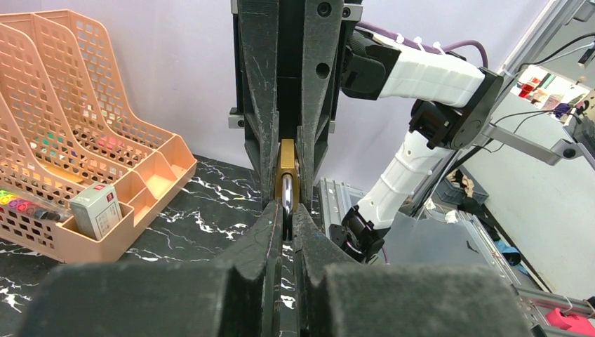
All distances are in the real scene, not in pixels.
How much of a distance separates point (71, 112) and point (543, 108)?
337.8 cm

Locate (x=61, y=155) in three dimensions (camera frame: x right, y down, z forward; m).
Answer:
(-0.455, -0.031, 0.592)

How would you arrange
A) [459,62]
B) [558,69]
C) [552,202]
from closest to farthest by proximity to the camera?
[459,62], [552,202], [558,69]

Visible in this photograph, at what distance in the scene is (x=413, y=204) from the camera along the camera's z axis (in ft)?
3.013

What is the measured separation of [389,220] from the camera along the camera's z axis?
1.914 feet

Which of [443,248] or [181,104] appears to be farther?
[443,248]

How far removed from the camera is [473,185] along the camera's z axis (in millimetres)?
2672

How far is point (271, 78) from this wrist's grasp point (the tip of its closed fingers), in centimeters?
7.2

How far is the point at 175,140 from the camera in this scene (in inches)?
27.52

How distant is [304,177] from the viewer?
0.159 metres

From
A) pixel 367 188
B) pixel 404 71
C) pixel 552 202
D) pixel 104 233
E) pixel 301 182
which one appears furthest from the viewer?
pixel 552 202

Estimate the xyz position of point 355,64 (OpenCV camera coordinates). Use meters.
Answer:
(0.059, -0.099, 0.280)

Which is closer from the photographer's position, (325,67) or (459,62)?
(325,67)

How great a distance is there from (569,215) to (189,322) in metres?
2.832

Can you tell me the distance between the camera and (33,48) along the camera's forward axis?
47.9 cm

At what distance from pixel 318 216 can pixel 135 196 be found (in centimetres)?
42.8

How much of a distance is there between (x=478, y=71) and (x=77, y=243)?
2.044 ft

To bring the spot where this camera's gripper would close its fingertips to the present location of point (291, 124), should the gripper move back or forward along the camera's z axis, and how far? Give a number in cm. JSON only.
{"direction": "forward", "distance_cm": 4.4}

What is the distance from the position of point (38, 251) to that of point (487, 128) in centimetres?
99.6

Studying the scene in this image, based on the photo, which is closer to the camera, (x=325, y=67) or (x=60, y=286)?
(x=60, y=286)

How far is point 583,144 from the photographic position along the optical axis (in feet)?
1.892

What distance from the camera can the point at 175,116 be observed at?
79.2 centimetres

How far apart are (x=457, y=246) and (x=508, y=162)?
2.291 metres

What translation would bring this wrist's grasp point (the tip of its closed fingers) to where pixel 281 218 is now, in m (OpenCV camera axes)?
(-0.002, 0.001, -0.027)

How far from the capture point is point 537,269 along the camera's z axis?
2.179 meters

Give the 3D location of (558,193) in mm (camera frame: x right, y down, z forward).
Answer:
(1944, 160, 2181)

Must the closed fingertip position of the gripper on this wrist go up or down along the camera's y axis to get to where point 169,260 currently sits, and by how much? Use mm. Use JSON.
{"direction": "down", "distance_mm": 143}
